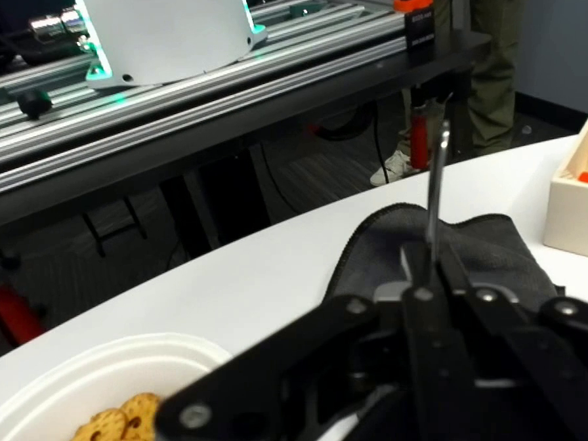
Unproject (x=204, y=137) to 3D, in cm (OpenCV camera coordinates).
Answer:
(-7.7, -7.3, 42.9)

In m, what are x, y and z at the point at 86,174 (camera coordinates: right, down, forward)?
(-0.168, -0.037, 0.411)

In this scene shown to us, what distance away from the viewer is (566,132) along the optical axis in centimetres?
194.2

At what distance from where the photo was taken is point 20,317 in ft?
1.589

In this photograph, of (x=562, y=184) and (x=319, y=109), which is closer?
(x=562, y=184)

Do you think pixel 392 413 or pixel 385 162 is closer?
pixel 392 413

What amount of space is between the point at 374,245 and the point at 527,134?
1932 mm

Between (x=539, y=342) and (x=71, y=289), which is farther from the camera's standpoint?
(x=71, y=289)

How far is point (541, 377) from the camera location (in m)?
0.085

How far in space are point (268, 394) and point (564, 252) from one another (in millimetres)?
338

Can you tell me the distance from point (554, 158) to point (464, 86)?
0.183 m

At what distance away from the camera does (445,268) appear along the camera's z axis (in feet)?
0.466

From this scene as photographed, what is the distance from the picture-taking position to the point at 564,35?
178.9 centimetres

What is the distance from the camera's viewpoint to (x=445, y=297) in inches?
5.09

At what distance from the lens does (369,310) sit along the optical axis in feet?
0.385

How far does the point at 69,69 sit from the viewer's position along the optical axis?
22.68 inches

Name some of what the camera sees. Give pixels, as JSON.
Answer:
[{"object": "slim metal utensil", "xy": [435, 185]}]

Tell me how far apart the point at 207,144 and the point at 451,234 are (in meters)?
0.219
